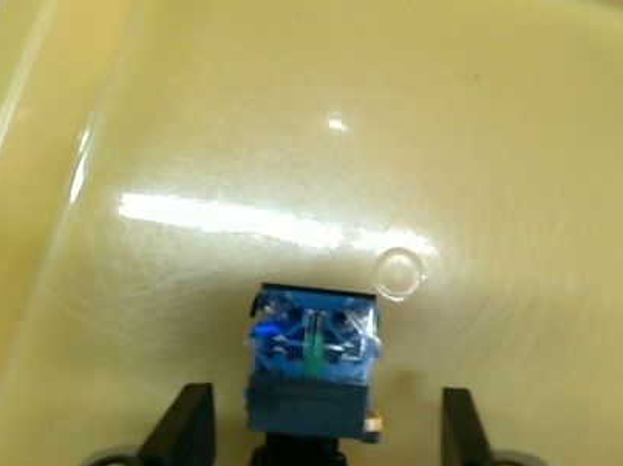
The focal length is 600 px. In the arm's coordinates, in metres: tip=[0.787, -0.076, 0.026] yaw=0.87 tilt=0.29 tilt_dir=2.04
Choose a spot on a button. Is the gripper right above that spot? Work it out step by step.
Button: pixel (313, 368)
Spot straight below the gripper: (331, 417)
Offset right in the picture ≈ -0.005 m
Offset up in the picture ≈ 0.013 m
Picture right, in the arm's axes = (cos(yaw), sin(yaw)) = (cos(0.87), sin(0.87)) = (0.645, 0.764)
Picture up, in the arm's axes = (-sin(yaw), cos(yaw)) = (-0.764, 0.645)
Move = offset right × picture right + offset up × picture up = -0.005 × (0.645, 0.764) + 0.013 × (-0.764, 0.645) = (-0.013, 0.005) m
Goal = tip + move = (0.787, -0.076) + (-0.013, 0.005) = (0.774, -0.071) m
Distance to move = √((-0.013)² + 0.005²) = 0.014 m
Lined up (within 0.02 m)? 0.014 < 0.02, so yes
